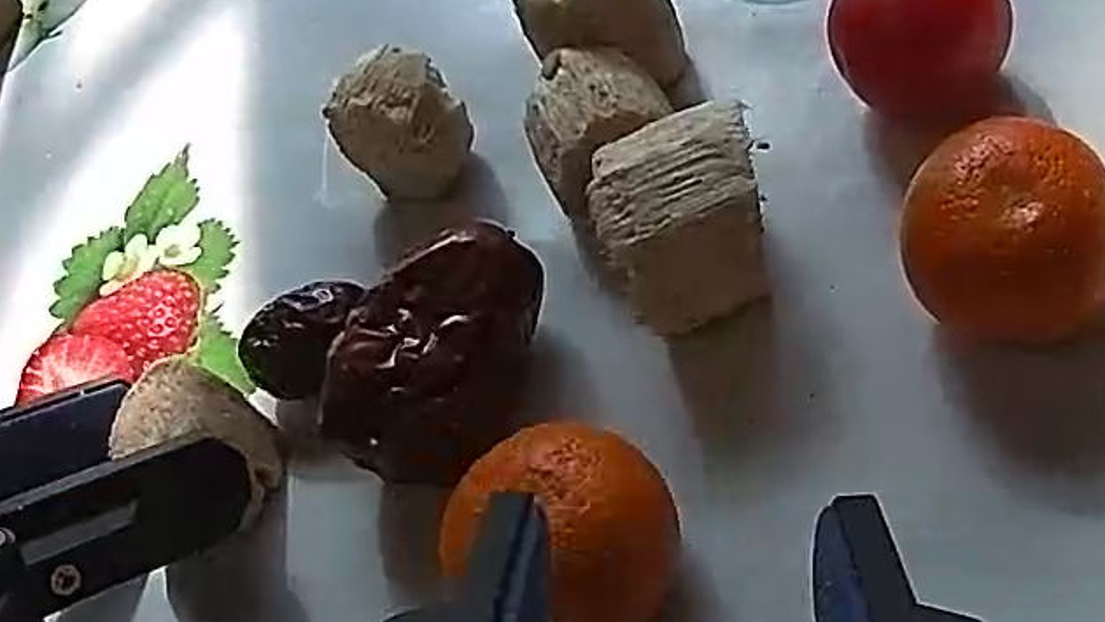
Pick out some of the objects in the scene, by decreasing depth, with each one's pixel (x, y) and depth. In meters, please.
beige cylindrical chunk: [391, 113], 0.191 m
dark round fruit: [284, 347], 0.180 m

